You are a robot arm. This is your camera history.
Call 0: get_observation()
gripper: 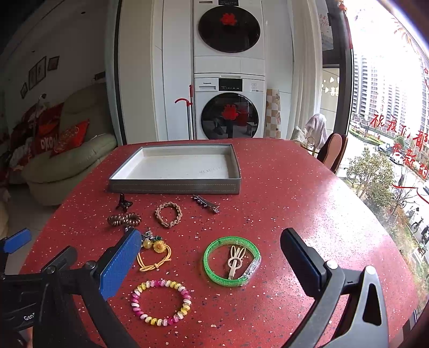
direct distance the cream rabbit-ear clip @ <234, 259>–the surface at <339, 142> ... 88.5cm
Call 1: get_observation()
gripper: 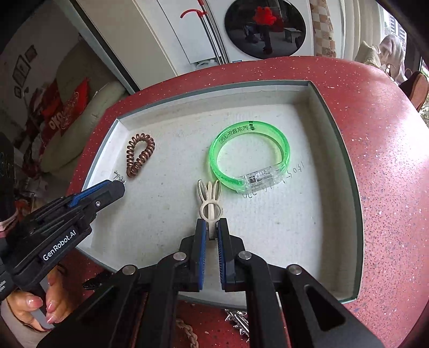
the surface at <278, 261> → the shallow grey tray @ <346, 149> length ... 10.0cm
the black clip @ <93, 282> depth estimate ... 12.9cm
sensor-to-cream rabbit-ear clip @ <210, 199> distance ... 14.0cm
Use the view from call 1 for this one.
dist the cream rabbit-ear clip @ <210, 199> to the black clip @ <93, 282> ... 17.0cm
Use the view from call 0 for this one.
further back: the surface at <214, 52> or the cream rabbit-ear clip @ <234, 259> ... the surface at <214, 52>
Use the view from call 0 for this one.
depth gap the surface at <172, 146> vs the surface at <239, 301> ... 34.2cm
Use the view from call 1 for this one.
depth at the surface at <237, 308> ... 7.6cm
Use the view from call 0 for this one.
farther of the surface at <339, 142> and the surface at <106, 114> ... the surface at <106, 114>
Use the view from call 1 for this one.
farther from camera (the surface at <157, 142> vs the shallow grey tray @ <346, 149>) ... the surface at <157, 142>
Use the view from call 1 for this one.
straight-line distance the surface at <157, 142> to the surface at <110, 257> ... 16.0cm
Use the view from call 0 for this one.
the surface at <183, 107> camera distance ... 129.3cm
